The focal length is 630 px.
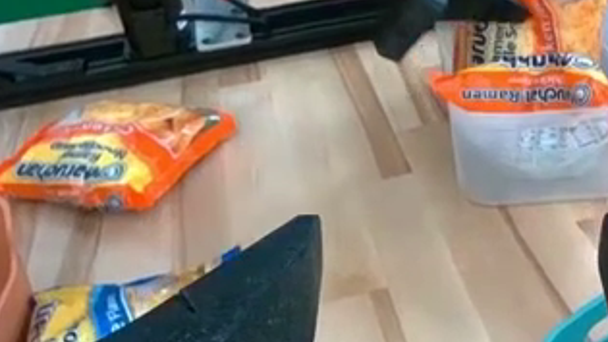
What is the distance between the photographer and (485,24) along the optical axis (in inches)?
16.72

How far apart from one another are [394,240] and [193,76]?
11.19 inches

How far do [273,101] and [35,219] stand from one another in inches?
7.77

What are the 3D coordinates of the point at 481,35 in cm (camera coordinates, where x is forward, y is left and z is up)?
(43.2, -12.7, 9.7)

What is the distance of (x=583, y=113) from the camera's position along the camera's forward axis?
0.347 meters

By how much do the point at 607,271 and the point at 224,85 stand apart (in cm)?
50.3

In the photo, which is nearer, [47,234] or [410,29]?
[410,29]

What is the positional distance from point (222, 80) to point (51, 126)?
0.147 metres

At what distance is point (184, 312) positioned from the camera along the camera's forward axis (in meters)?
0.075

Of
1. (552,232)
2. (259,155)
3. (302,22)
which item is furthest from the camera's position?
(302,22)

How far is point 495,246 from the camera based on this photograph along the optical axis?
0.385 m

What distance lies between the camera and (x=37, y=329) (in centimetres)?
35.4

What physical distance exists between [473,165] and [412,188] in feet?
0.194

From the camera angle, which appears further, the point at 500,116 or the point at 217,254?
the point at 217,254

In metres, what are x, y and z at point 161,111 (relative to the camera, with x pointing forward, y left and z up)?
(0.506, 0.106, 0.046)

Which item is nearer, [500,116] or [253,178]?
[500,116]

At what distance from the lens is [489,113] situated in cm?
36.6

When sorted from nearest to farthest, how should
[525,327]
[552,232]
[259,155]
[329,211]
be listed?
1. [525,327]
2. [552,232]
3. [329,211]
4. [259,155]

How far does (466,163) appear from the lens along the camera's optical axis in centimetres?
39.4

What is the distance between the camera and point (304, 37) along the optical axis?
596mm

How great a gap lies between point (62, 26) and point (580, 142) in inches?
21.73

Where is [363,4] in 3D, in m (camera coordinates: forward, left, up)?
(0.627, -0.062, 0.168)

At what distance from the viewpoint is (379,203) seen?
43.2cm
